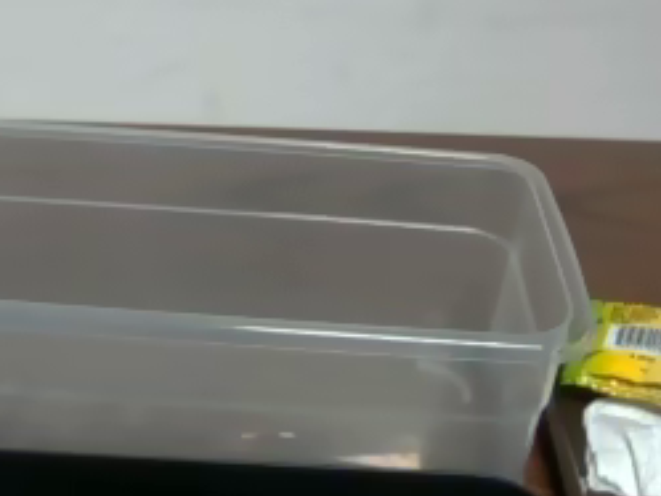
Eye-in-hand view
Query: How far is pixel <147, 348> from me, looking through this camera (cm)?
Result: 24.9 centimetres
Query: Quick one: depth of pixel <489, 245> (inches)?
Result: 13.9 inches
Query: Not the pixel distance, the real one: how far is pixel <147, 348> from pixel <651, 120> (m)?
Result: 0.482 metres
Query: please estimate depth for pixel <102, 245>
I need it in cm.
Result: 37.6 centimetres
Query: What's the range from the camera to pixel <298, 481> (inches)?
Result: 10.6 inches
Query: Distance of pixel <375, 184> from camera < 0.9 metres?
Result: Yes
